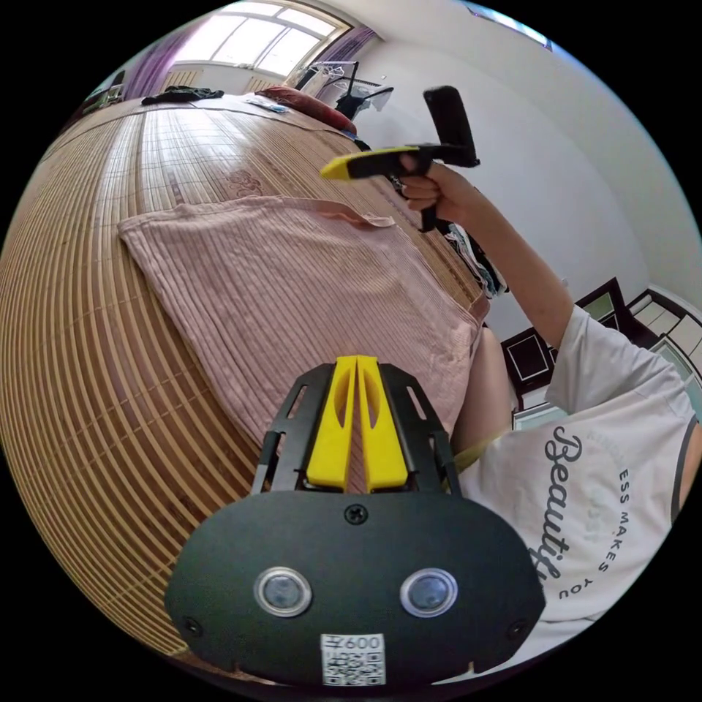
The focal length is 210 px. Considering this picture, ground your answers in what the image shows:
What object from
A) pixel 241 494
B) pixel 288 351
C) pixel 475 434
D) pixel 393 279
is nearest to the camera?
pixel 241 494

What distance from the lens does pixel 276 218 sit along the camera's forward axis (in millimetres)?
256

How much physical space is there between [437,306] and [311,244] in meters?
0.32

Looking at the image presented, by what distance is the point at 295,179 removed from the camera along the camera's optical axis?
33.6cm

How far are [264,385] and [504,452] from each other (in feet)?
1.90

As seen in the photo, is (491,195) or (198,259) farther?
(491,195)

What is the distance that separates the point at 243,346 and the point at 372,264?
0.897ft

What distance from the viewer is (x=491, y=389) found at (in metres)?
0.57

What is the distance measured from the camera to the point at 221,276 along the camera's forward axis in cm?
18.2

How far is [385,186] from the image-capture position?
69.5 cm

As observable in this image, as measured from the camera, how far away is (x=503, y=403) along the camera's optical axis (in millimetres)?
549

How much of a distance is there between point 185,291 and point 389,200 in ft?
2.52

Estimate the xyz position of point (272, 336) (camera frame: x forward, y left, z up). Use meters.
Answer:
(0.195, 0.084, 0.022)

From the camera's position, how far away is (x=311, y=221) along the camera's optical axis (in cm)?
30.0

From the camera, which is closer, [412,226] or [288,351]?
[288,351]

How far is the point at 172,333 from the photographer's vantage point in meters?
0.14

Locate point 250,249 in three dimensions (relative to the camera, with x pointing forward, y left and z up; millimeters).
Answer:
(213, 130, 134)

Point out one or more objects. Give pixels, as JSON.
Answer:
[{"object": "bamboo mat", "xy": [94, 365]}]
